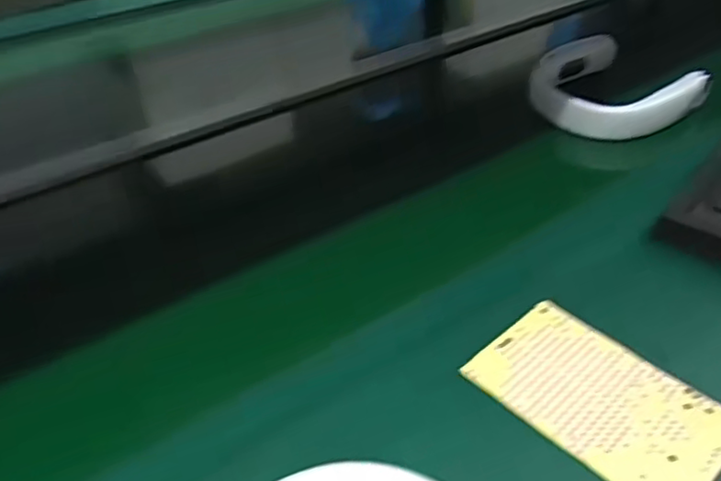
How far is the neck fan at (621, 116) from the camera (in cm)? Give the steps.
Edges: (536, 62), (684, 117)
True size ≈ 21.0 cm
Apparent size = √((684 − 536)² + (117 − 62)²) = 158 px
Focal length ≈ 630 px
Depth = focal length × true size ÷ apparent size = 630 × 21.0 ÷ 158 = 83.7 cm
